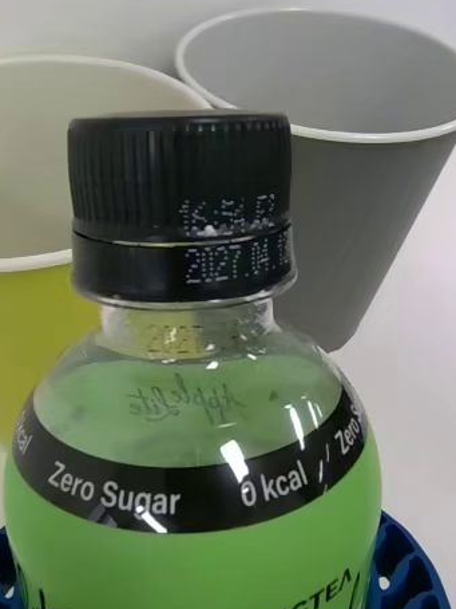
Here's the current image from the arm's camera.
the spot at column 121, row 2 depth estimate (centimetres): 35.7
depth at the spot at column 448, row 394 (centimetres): 46.5
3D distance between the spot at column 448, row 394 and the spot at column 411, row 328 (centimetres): 7.6
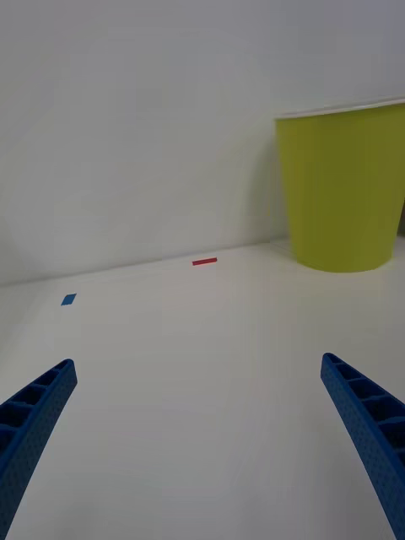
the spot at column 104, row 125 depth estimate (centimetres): 54.2
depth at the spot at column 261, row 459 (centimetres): 24.5
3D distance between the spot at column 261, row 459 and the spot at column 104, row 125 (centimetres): 52.4
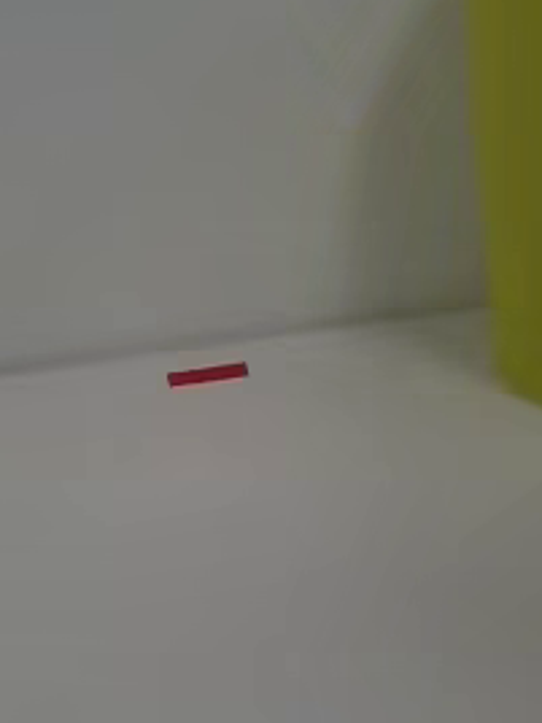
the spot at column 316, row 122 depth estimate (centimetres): 59.8
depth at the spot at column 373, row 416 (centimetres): 54.4
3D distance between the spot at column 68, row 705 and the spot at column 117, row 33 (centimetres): 35.3
